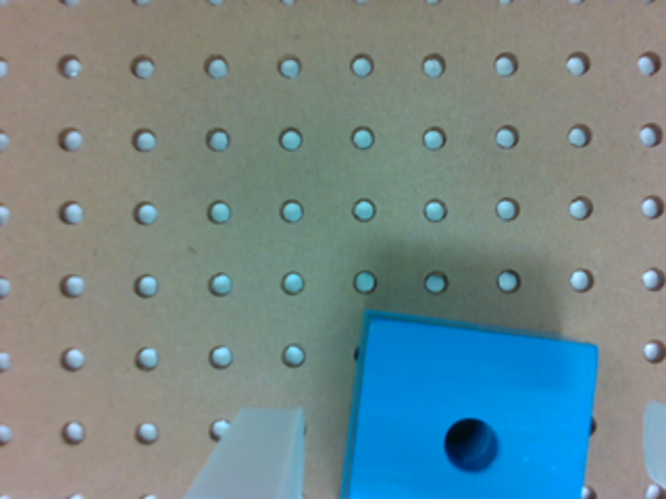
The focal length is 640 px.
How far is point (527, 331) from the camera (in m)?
0.22
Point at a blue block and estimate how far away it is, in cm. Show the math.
Pixel: (469, 410)
Edge pixels: (354, 404), (588, 432)
Span in the image = sqrt((588 - 354)^2 + (432 - 404)^2) = 236 px
Physical span: about 7.1 cm
Depth = focal length * physical span / span in the image = 640 * 7.1 / 236 = 19.3 cm
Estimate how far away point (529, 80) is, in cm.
22.5
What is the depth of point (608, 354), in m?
0.23
